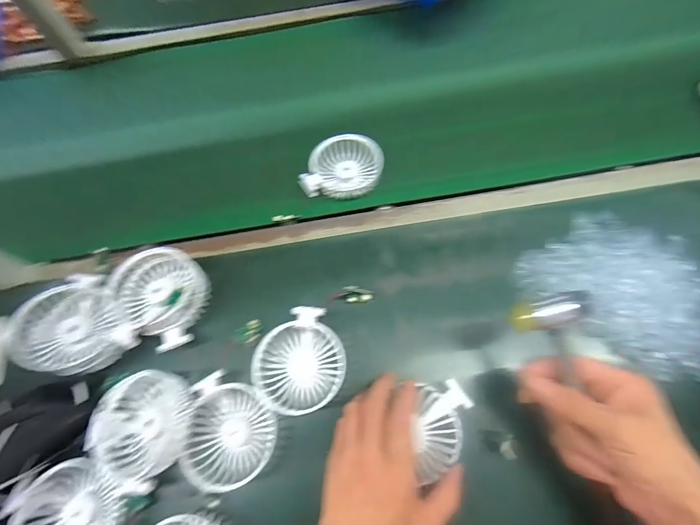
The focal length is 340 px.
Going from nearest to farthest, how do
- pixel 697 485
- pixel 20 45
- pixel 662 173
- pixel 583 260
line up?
pixel 697 485 < pixel 583 260 < pixel 662 173 < pixel 20 45

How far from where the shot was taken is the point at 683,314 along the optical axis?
352mm

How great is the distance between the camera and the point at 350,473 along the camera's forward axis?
273 mm

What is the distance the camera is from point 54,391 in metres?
0.33

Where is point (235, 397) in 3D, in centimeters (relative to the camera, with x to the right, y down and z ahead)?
(-12.2, 14.4, 36.0)

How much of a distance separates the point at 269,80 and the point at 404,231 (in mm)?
554

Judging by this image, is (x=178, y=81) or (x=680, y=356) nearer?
(x=680, y=356)

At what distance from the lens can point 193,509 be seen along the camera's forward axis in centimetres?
31.6

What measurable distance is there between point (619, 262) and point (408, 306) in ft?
0.79

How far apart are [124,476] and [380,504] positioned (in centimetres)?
23.6

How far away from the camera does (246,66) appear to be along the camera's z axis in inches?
28.54

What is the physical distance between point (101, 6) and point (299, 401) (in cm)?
84.3

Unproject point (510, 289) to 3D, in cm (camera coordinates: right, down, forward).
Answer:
(18.2, 3.0, 38.3)

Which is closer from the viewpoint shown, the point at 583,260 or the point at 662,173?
the point at 583,260

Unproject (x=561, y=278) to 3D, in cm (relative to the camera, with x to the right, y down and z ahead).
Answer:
(23.6, 1.8, 37.9)

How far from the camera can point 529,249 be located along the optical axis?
400 millimetres

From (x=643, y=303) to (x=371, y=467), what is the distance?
12.99 inches

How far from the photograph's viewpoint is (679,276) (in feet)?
1.21

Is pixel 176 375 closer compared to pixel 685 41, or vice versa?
pixel 176 375

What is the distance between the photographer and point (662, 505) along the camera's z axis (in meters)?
0.23

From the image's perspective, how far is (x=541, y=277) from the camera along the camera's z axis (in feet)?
1.26

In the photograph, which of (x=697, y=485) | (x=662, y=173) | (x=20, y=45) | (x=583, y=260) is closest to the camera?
(x=697, y=485)
